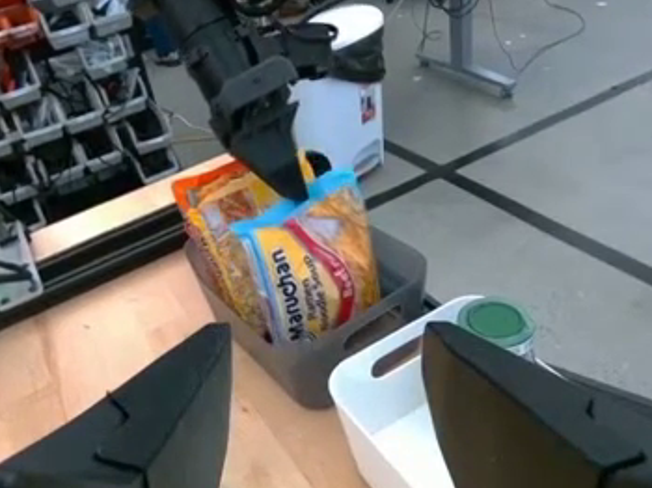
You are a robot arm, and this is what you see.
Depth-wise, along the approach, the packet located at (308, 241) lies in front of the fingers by 35.3 cm.
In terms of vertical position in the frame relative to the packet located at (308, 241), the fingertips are further down.
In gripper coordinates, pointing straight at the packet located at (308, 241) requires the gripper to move down.
